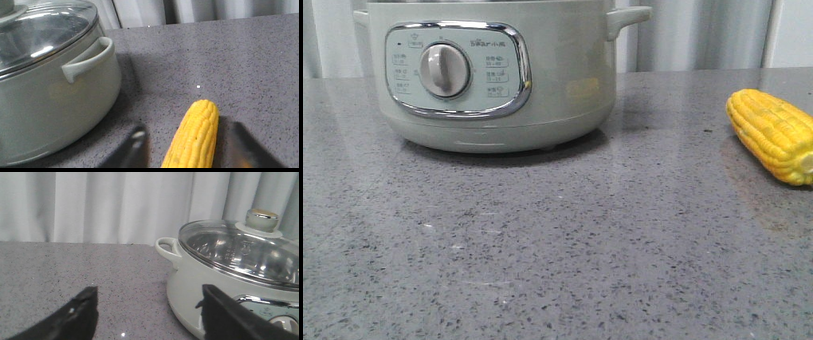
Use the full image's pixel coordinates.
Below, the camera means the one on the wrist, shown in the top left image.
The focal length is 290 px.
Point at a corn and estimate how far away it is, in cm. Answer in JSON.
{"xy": [188, 162], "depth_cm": 28.6}
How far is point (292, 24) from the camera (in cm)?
59.2
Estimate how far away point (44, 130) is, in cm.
34.2
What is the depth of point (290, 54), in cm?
50.2
